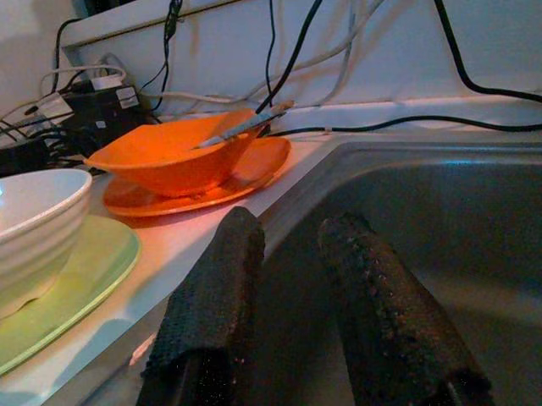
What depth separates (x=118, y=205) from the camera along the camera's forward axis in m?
0.345

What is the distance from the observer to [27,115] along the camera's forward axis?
0.611 meters

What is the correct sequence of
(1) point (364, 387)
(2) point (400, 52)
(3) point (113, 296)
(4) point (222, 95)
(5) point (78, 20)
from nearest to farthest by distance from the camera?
(1) point (364, 387), (3) point (113, 296), (2) point (400, 52), (4) point (222, 95), (5) point (78, 20)

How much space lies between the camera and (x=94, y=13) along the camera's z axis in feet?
2.189

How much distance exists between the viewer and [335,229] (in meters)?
0.090

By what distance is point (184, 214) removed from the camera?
32.3 cm

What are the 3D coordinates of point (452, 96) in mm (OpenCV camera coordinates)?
(213, -118, 390)

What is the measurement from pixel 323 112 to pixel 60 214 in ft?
1.183

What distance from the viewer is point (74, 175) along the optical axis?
261mm

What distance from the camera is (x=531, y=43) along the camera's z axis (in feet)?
1.081

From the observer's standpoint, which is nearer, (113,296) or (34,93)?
(113,296)

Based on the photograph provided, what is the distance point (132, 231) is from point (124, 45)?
0.507 meters

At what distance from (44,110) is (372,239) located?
66.1 centimetres

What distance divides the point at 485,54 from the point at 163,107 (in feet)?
1.658

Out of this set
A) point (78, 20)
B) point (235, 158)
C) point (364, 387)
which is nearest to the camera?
point (364, 387)

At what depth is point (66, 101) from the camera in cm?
59.0

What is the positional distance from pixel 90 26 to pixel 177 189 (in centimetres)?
51.4

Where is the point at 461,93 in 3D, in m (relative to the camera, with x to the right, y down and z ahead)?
(0.219, -0.119, 0.384)

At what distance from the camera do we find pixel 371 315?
0.217 feet

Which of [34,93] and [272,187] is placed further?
[34,93]

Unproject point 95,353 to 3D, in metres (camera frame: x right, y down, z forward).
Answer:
(-0.093, 0.084, 0.180)

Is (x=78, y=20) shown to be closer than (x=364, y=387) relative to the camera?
No

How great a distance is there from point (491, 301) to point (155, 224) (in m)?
0.358
